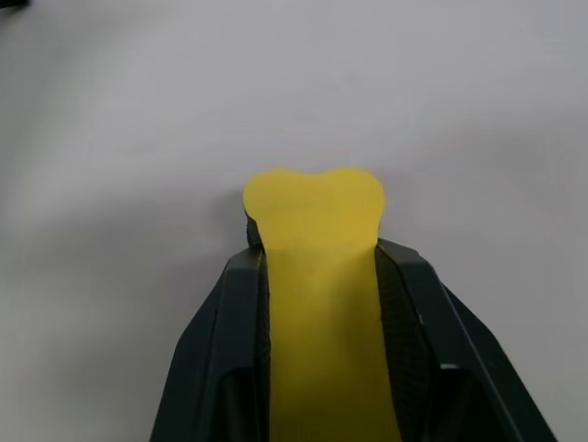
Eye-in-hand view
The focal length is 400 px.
Depth to point (266, 300), please. roughly 80 mm
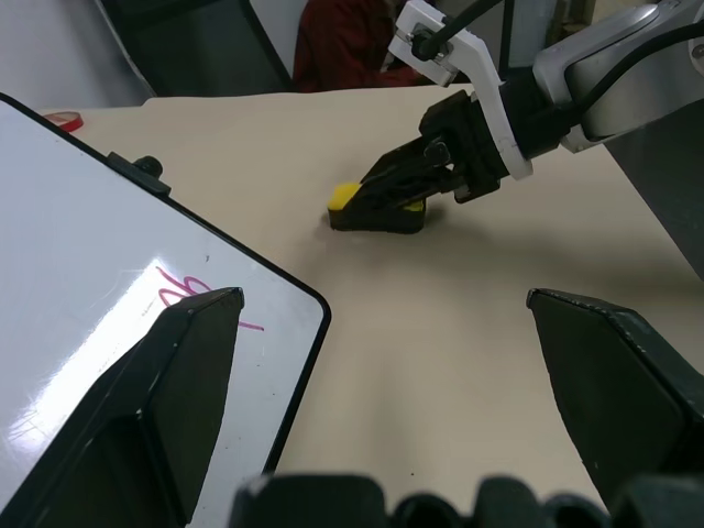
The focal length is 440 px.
Depth to point (68, 297), please. roughly 165 mm
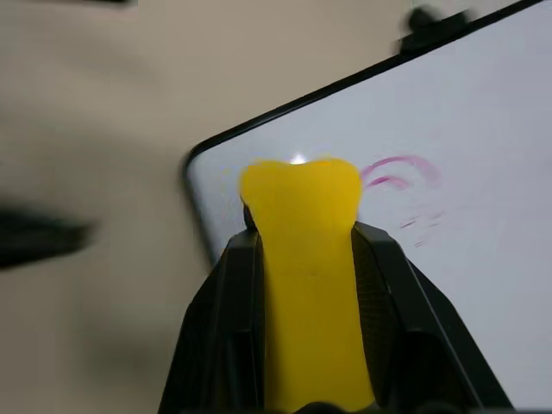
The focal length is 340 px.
Depth to point (210, 305), please. roughly 68 mm
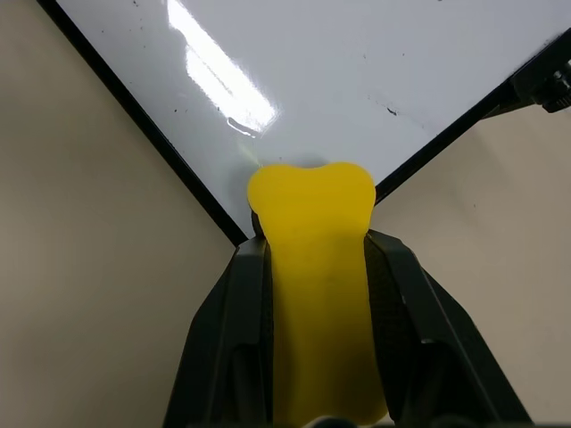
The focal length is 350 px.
Depth to point (317, 407), please. roughly 80 mm
